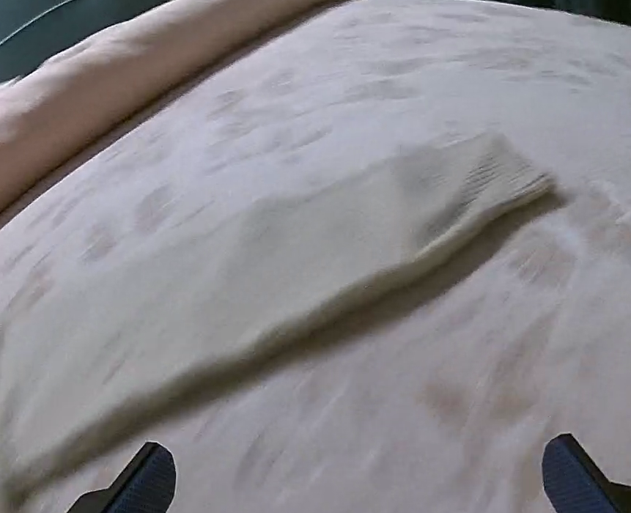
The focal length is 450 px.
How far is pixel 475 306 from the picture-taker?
0.701 feet

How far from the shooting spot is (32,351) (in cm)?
31.4

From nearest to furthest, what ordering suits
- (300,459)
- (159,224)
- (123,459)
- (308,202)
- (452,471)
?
1. (452,471)
2. (300,459)
3. (123,459)
4. (308,202)
5. (159,224)

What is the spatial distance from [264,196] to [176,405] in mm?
183

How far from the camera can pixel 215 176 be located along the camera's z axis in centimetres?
41.2

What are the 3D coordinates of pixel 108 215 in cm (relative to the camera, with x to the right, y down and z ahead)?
(-21.5, -4.7, 43.4)

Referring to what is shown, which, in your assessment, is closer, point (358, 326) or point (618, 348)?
point (618, 348)

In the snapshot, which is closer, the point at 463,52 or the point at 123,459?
the point at 123,459

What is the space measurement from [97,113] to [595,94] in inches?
28.26

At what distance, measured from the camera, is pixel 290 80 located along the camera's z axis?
1.828ft

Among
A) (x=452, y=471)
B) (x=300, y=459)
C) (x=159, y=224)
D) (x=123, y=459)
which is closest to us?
(x=452, y=471)

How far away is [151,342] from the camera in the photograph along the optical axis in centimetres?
27.2

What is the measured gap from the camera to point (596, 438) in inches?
5.68

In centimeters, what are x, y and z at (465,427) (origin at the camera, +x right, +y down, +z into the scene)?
(6.1, 7.0, 17.0)

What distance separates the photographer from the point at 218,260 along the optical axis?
31.1 centimetres

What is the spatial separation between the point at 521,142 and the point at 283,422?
0.853 ft

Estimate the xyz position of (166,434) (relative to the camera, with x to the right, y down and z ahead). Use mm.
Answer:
(-80, 91, 216)

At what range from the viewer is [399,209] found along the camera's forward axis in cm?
27.9

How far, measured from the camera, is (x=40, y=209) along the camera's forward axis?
1.781 ft

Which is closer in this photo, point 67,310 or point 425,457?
point 425,457

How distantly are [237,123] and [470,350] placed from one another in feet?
1.285

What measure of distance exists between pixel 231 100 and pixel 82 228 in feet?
0.844

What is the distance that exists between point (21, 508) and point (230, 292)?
0.200 metres
